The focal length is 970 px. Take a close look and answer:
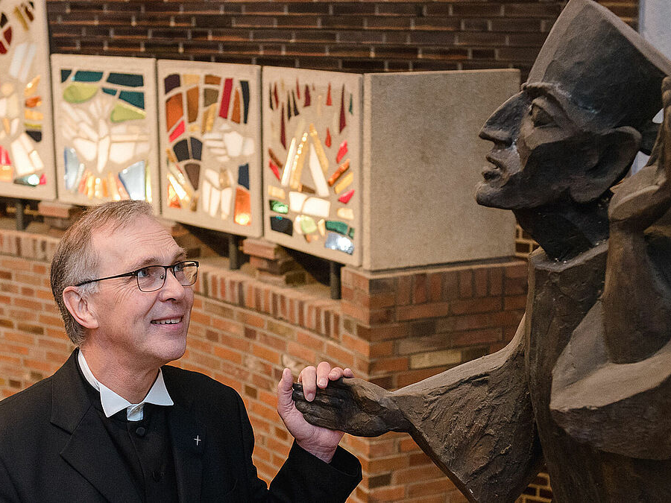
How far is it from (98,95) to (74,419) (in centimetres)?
336

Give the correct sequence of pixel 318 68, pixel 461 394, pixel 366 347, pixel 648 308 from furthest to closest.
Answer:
pixel 318 68 → pixel 366 347 → pixel 461 394 → pixel 648 308

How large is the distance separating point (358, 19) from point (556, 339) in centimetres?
297

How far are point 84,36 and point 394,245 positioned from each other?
2.55 metres

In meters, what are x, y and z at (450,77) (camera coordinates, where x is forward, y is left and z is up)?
(3.96, -0.47, 0.71)

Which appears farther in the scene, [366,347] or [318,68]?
[318,68]

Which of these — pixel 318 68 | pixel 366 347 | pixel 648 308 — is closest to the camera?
pixel 648 308

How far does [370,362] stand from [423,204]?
69 cm

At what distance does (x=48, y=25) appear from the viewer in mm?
5571

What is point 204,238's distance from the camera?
17.2 ft

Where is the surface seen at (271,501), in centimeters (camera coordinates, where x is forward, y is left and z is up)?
(245, 16, -63)

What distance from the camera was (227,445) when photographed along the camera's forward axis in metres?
2.45

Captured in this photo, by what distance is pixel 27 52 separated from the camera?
557 cm

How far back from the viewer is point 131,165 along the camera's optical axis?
5201 mm

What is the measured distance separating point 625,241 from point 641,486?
0.47 meters

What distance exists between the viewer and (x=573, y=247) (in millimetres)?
1775

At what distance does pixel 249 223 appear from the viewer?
4.72 metres

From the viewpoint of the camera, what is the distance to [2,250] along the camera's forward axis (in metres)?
5.70

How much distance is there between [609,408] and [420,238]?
2464 mm

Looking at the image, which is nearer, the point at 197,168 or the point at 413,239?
the point at 413,239

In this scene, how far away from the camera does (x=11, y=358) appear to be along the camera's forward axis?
5.78 meters

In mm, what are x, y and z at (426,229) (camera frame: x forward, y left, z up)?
(4011, -375, 90)
